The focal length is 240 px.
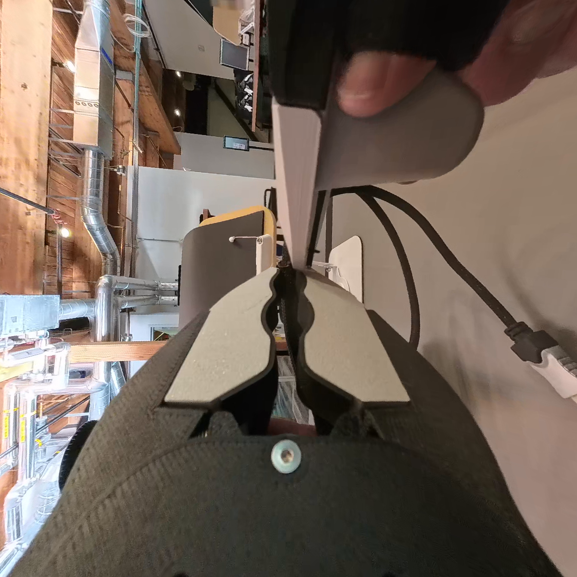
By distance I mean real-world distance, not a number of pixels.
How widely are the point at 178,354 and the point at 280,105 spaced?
0.079 meters

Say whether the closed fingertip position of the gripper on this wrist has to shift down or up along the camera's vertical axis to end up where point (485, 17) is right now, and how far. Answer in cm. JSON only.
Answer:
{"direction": "up", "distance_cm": 4.9}

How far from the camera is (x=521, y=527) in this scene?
43mm

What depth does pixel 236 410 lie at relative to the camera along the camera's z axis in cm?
6.7

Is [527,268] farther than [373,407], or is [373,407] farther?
[527,268]

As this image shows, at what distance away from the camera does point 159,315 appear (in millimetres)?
3934

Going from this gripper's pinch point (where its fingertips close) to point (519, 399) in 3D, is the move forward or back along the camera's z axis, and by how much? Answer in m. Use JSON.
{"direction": "forward", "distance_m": 0.034}

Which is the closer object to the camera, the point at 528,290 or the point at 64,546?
the point at 64,546

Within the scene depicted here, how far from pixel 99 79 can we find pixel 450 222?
14.025ft

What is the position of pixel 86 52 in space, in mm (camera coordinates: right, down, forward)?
(-2377, -2776, 2843)

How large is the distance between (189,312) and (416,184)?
510 millimetres

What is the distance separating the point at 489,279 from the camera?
0.659ft

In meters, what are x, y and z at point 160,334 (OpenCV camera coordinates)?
(-2.277, 0.807, 4.290)

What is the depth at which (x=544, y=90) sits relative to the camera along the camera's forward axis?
0.165m

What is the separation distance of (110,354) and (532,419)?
3.247m

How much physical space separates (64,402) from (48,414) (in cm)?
25.5

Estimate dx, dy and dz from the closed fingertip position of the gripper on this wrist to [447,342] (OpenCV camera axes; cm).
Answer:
(15.8, 6.5, 9.9)

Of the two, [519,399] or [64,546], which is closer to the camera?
[64,546]

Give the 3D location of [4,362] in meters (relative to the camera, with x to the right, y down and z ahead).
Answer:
(-2.111, 0.548, 1.798)

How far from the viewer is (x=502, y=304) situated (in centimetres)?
19.0

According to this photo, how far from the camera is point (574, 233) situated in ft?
0.488

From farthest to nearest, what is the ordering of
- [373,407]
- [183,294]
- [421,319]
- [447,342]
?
1. [183,294]
2. [421,319]
3. [447,342]
4. [373,407]

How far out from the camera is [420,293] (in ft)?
0.915

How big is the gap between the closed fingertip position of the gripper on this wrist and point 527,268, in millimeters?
174

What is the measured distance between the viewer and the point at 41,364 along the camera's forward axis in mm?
2338

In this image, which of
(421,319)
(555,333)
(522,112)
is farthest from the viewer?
(421,319)

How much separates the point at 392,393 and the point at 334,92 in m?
0.083
